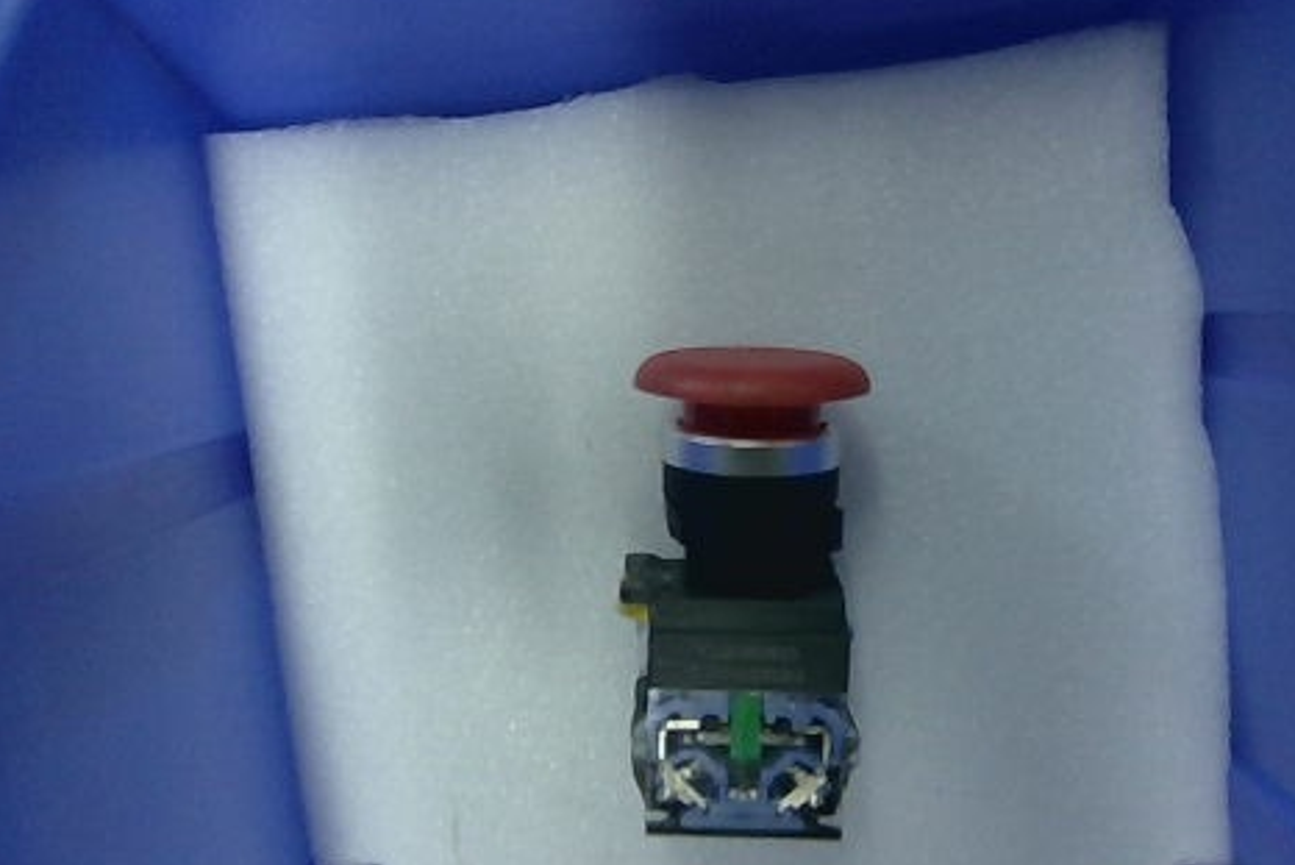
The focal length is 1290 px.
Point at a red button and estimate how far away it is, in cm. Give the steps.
Position in the image: (735, 390)
Endpoints: (654, 393), (865, 393)
Size in pixels = 865 − 654 = 211 px
Actual size ≈ 3.3 cm
Depth = focal length × actual size / size in pixels = 1290 × 3.3 / 211 = 20.2 cm
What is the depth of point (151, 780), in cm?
18.6
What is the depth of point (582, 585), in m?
0.235
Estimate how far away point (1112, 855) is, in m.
0.239
